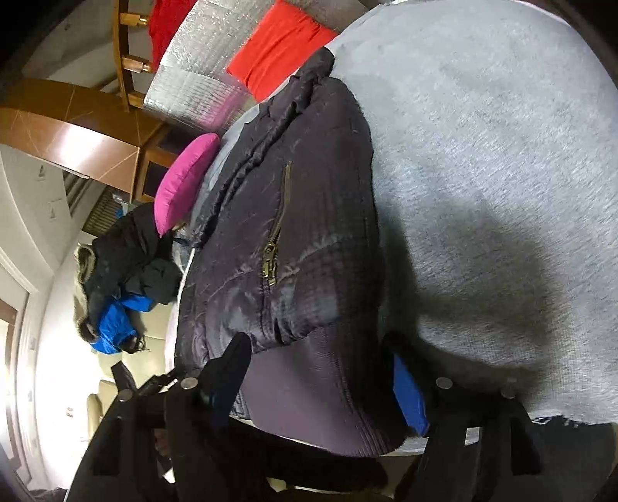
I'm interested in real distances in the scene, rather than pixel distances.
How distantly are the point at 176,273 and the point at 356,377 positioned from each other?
90.2cm

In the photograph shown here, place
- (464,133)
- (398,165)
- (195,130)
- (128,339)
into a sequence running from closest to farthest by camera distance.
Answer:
1. (464,133)
2. (398,165)
3. (128,339)
4. (195,130)

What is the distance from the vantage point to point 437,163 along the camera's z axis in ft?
0.374

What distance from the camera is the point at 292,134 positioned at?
10.26 inches

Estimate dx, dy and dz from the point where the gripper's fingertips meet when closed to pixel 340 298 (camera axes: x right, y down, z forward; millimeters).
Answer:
(13, -23, -14)

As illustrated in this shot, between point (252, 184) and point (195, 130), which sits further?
point (195, 130)

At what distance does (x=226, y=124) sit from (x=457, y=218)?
1.279 meters

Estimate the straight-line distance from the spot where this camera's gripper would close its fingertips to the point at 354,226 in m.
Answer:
0.065

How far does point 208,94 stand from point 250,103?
222 millimetres

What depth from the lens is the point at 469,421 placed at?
0.052 m

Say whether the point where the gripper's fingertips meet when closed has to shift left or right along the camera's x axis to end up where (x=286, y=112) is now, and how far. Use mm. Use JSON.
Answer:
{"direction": "left", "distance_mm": 37}

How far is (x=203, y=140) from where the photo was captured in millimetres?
642

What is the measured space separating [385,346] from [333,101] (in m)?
0.231

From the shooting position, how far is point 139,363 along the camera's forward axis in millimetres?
707

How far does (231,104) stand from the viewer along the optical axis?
907mm

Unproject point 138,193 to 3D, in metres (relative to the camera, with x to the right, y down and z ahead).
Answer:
(-0.992, -0.437, 1.034)

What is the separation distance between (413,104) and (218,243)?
34.7cm

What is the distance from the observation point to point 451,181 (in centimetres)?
10.5

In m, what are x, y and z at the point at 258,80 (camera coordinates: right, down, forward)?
(-0.203, -0.715, 0.669)

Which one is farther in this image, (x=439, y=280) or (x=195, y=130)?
(x=195, y=130)

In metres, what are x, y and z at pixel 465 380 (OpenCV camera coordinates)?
(0.068, 0.049, 0.081)

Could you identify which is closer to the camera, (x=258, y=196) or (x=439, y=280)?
(x=439, y=280)

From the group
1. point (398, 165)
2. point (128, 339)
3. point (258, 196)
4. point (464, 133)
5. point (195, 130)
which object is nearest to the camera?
point (464, 133)

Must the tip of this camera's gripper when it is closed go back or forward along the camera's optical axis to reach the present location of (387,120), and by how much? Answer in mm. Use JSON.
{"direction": "forward", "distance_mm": 28}

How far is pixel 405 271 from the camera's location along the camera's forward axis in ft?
0.392

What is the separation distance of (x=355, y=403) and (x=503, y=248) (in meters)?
0.096

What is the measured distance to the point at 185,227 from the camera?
34.95 inches
